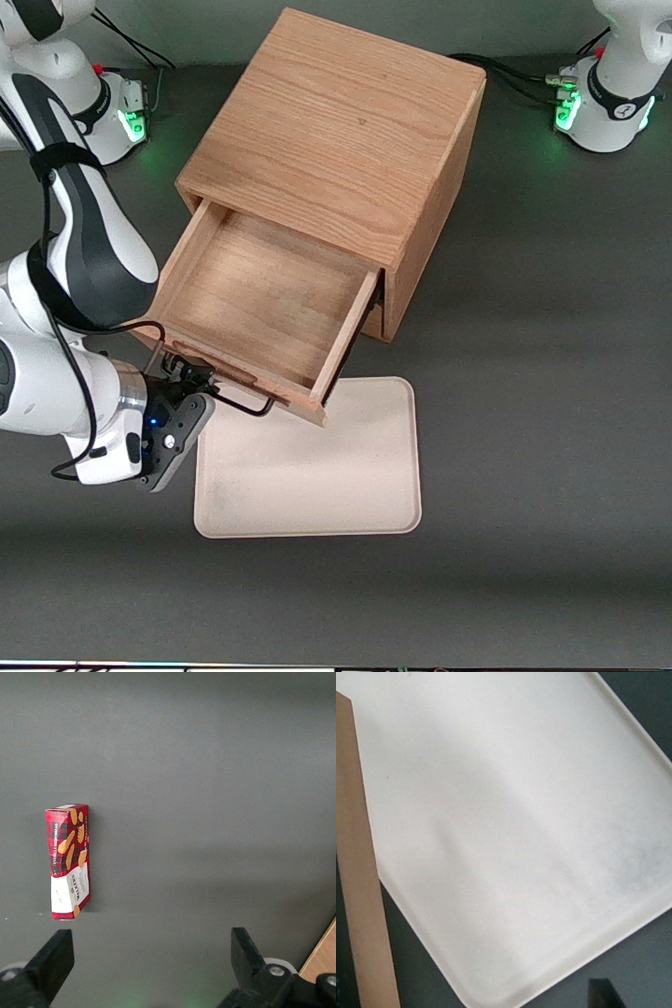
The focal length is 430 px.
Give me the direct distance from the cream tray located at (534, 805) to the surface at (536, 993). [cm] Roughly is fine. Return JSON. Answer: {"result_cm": 17}
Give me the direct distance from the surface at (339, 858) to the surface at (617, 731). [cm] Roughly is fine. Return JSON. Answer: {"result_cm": 26}
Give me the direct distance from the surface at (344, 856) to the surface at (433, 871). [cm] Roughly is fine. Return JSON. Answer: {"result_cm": 19}
